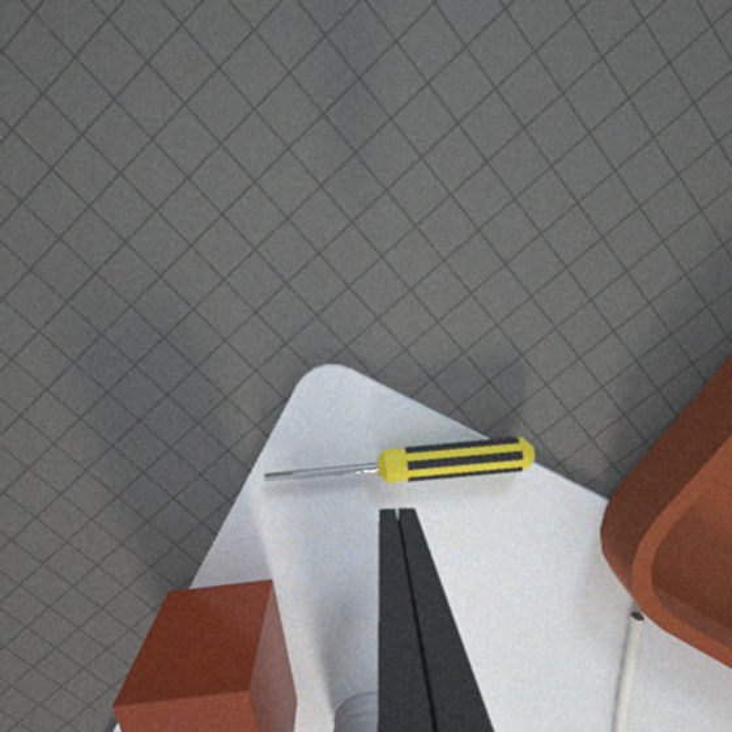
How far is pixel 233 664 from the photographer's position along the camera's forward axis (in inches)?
6.05

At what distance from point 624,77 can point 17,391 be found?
0.220m

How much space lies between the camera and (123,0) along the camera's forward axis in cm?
13.7

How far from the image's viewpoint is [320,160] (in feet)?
0.493

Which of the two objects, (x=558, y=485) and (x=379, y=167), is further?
(x=558, y=485)

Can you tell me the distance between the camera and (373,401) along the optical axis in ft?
0.559

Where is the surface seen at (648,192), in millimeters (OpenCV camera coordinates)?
(90, -55, 156)

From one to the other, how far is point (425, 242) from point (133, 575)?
168 millimetres

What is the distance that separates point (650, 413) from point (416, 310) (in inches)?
3.73

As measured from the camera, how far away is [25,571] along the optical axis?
0.189 m

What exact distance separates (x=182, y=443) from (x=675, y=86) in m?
0.197

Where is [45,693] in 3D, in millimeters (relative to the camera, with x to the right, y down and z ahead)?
(-136, 138, 206)

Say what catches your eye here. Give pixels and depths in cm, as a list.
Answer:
- screwdriver (433, 462): 16.5 cm
- block (212, 665): 15.4 cm

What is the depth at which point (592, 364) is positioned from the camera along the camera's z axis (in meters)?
0.172

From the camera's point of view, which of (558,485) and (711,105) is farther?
(558,485)

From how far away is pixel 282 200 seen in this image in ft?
0.503

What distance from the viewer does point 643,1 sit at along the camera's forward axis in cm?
14.1
